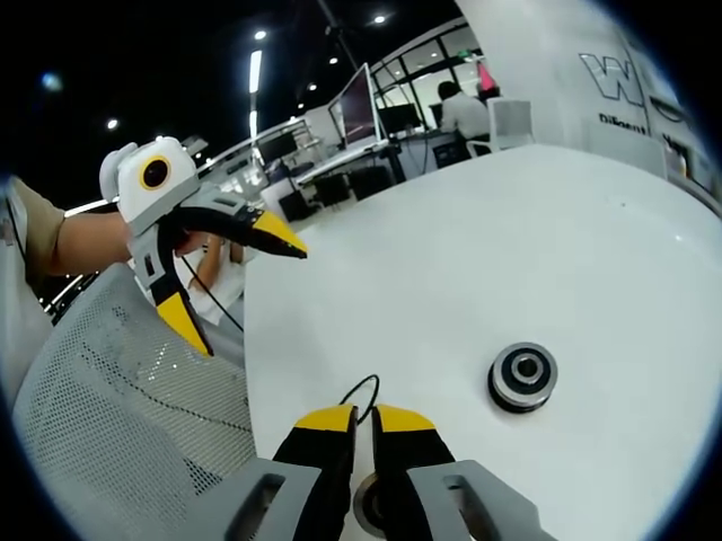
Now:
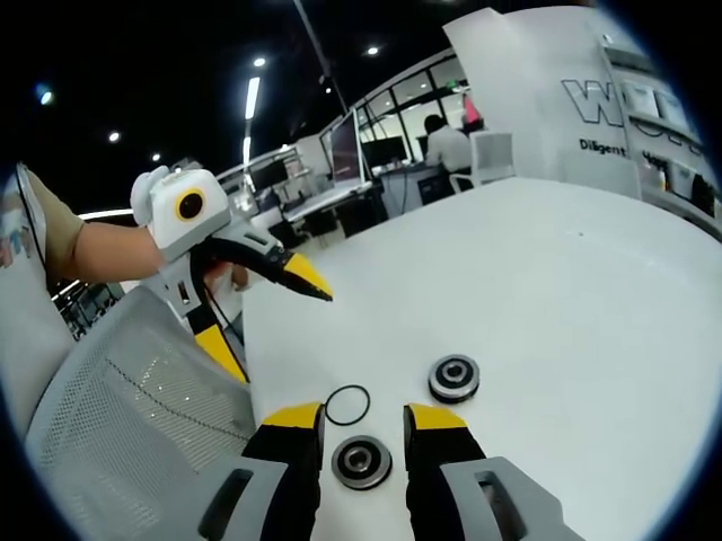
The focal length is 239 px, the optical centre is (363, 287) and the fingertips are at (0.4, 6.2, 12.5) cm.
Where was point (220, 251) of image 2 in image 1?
[191, 222]
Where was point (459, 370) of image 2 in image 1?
[534, 367]
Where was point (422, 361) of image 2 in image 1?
[471, 351]
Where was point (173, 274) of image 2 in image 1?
[141, 248]
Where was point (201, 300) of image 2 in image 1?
[165, 270]
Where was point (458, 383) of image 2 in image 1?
[531, 386]
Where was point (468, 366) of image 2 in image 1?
[545, 362]
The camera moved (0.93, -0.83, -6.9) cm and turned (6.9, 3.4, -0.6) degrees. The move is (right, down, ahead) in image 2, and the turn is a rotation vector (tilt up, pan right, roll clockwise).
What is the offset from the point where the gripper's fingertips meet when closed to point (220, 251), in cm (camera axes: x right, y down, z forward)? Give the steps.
Match in image 1: (191, 222)
Lens distortion: too large to triangulate
Estimated depth ≈ 19.3 cm
Right of the camera ≈ -13.3 cm
Down from the camera ≈ -3.4 cm
Offset = (right, down, depth) - fingertips = (-13.3, -3.4, 19.3) - (0.4, 6.2, 12.5) = (-13.7, -9.6, 6.8) cm
If I closed now, would that point be between the fingertips? no
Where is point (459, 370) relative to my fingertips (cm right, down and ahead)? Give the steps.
Match in image 1: (534, 367)
Lens distortion: too large to triangulate
Estimated depth ≈ 17.2 cm
Right of the camera ≈ 7.7 cm
Down from the camera ≈ 6.6 cm
Offset = (right, down, depth) - fingertips = (7.7, 6.6, 17.2) - (0.4, 6.2, 12.5) = (7.3, 0.4, 4.7) cm
If I closed now, would that point be between the fingertips? no
